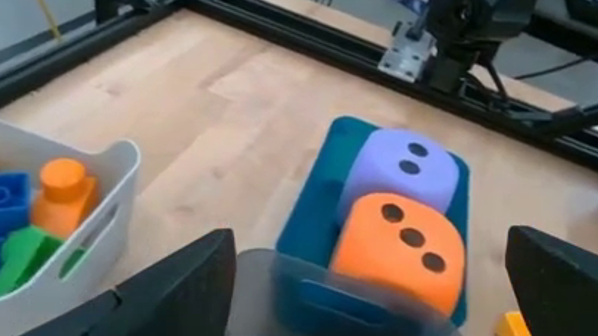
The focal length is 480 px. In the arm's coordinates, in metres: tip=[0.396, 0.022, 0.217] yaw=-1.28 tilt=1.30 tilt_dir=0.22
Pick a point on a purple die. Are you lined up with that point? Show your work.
Purple die: pixel (408, 170)
Going straight down, the gripper lands: below the image
Error right in the image ≈ 0.089 m
Error up in the image ≈ 0.210 m
Image right, in the arm's axes = (cos(yaw), sin(yaw)) = (cos(-1.28), sin(-1.28)) = (0.287, -0.958)
Image up, in the arm's axes = (-sin(yaw), cos(yaw)) = (0.958, 0.287)
Move = error right × image right + error up × image up = 0.089 × (0.287, -0.958) + 0.210 × (0.958, 0.287) = (0.227, -0.025) m
Target = tip + move = (0.396, 0.022) + (0.227, -0.025) = (0.623, -0.003) m
Length of the move = √(0.227² + (-0.025)²) = 0.228 m
Lined up (within 0.02 m)? 0.228 ≥ 0.02, so no
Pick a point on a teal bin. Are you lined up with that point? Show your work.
Teal bin: pixel (318, 208)
Going straight down, the gripper lands: below the image
Error right in the image ≈ 0.028 m
Error up in the image ≈ 0.188 m
Image right, in the arm's axes = (cos(yaw), sin(yaw)) = (cos(-1.28), sin(-1.28)) = (0.287, -0.958)
Image up, in the arm's axes = (-sin(yaw), cos(yaw)) = (0.958, 0.287)
Move = error right × image right + error up × image up = 0.028 × (0.287, -0.958) + 0.188 × (0.958, 0.287) = (0.188, 0.027) m
Target = tip + move = (0.396, 0.022) + (0.188, 0.027) = (0.584, 0.049) m
Length of the move = √(0.188² + 0.027²) = 0.190 m
Lined up (within 0.02 m)? 0.190 ≥ 0.02, so no
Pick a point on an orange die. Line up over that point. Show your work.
Orange die: pixel (401, 251)
Going straight down, the gripper lands: below the image
Error right in the image ≈ 0.074 m
Error up in the image ≈ 0.130 m
Image right, in the arm's axes = (cos(yaw), sin(yaw)) = (cos(-1.28), sin(-1.28)) = (0.287, -0.958)
Image up, in the arm's axes = (-sin(yaw), cos(yaw)) = (0.958, 0.287)
Move = error right × image right + error up × image up = 0.074 × (0.287, -0.958) + 0.130 × (0.958, 0.287) = (0.146, -0.034) m
Target = tip + move = (0.396, 0.022) + (0.146, -0.034) = (0.542, -0.012) m
Length of the move = √(0.146² + (-0.034)²) = 0.150 m
Lined up before the move (within 0.02 m)? 0.150 ≥ 0.02, so no
